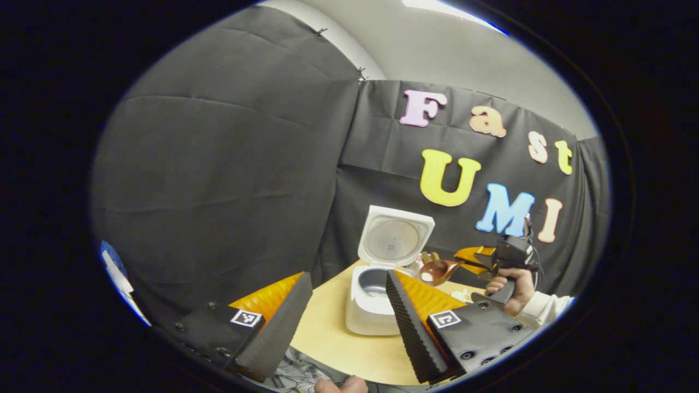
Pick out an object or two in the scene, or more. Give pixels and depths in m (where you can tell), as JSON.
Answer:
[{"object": "dark wooden spoon", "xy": [438, 270]}, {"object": "white rice cooker", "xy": [365, 313], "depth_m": 0.376}]

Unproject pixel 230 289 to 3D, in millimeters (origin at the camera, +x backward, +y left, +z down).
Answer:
(-605, 597, 514)

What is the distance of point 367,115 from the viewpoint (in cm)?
118.4

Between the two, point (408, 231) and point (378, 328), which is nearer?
point (378, 328)

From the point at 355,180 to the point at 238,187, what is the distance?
2.530 feet

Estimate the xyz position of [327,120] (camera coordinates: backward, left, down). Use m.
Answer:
(-1.016, 0.142, -0.575)

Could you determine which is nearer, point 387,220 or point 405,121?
point 387,220

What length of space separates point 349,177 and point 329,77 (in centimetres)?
82.6

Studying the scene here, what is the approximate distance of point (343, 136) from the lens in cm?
120.6

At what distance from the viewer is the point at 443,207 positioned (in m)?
0.950

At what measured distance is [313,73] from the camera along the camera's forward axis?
76.8cm

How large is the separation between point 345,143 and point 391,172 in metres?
0.437

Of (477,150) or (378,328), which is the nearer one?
(378,328)

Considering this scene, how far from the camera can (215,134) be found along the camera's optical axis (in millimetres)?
467

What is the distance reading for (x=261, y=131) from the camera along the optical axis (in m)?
0.647

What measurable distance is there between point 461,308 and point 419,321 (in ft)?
0.083

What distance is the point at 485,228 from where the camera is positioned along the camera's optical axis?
2.685 ft

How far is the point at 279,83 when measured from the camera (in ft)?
2.029
